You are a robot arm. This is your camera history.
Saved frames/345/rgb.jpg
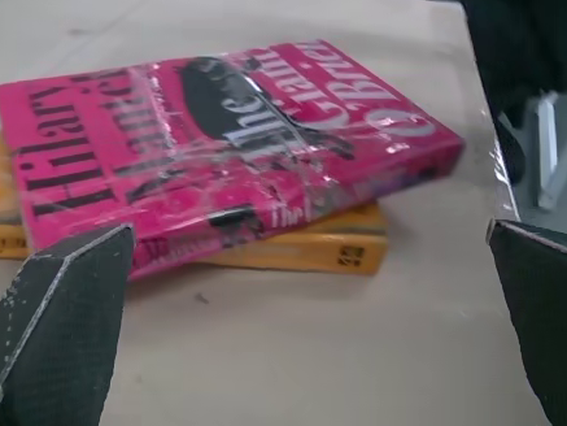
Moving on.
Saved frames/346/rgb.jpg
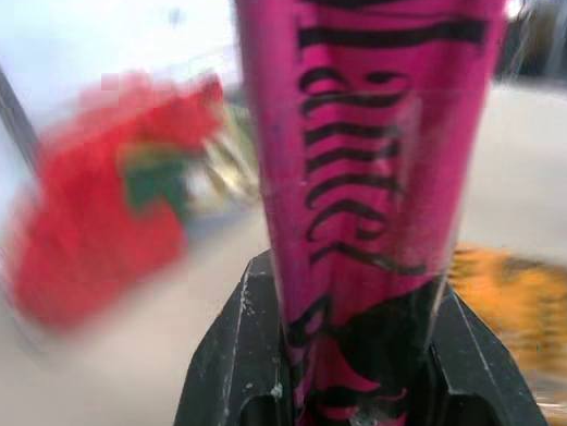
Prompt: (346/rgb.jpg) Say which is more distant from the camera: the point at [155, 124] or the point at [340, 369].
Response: The point at [155, 124].

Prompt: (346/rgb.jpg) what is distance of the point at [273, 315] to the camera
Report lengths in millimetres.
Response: 65 mm.

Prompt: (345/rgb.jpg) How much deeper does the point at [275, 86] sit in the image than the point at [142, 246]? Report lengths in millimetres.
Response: 109 mm.

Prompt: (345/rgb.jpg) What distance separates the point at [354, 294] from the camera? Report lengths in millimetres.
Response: 268 mm.

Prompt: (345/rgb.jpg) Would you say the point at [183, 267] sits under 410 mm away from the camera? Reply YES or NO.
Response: YES.

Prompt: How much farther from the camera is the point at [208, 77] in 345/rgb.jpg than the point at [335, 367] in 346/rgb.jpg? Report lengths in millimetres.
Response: 266 mm.

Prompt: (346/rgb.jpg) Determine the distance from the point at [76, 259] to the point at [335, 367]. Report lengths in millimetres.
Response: 303 mm.

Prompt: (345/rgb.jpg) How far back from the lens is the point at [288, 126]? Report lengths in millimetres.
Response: 285 mm.

